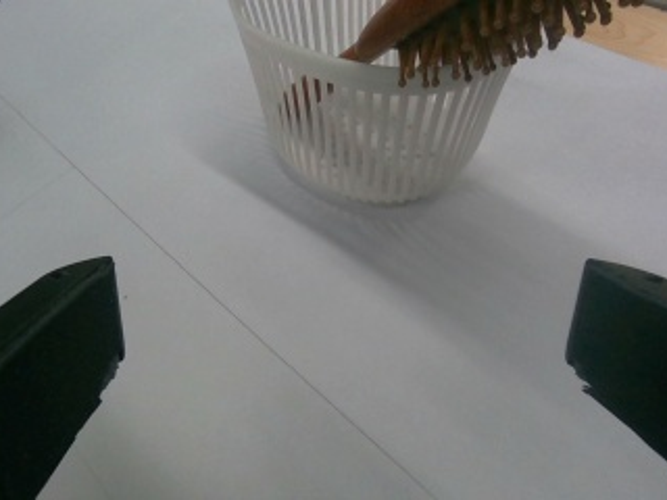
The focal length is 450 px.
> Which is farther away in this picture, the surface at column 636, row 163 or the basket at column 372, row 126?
The surface at column 636, row 163
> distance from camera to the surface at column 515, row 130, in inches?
11.3 inches
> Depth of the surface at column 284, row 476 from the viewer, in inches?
7.4 inches
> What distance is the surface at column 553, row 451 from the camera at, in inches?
7.5 inches
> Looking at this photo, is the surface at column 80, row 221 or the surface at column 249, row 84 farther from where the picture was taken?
The surface at column 249, row 84
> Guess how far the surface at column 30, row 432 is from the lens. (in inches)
2.4 inches
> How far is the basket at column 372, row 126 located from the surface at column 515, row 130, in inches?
5.0 inches
